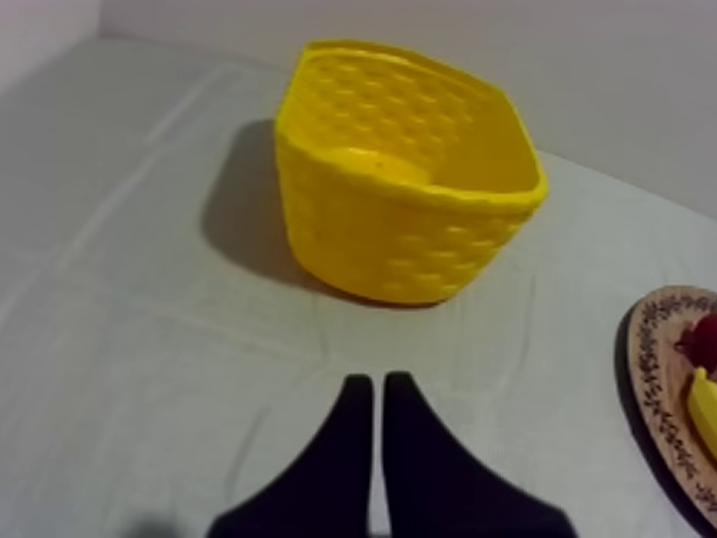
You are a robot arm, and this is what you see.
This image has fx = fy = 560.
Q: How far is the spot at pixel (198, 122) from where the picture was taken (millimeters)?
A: Close to 532 mm.
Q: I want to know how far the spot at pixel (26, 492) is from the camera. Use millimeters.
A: 220 mm from the camera.
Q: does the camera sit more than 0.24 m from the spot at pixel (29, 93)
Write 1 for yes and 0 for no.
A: 1
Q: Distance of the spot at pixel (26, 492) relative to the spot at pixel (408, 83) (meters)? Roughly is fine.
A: I get 0.45 m.
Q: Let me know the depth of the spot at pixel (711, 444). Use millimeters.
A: Estimated at 352 mm.
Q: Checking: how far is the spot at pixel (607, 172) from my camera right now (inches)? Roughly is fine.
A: Approximately 27 in.
